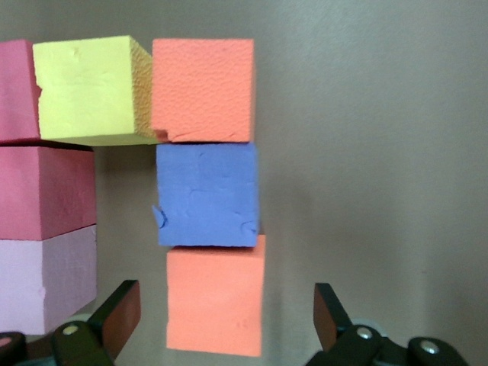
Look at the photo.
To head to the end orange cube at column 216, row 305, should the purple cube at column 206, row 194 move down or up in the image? Down.
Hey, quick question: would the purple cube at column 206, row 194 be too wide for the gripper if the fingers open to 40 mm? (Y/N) Y.
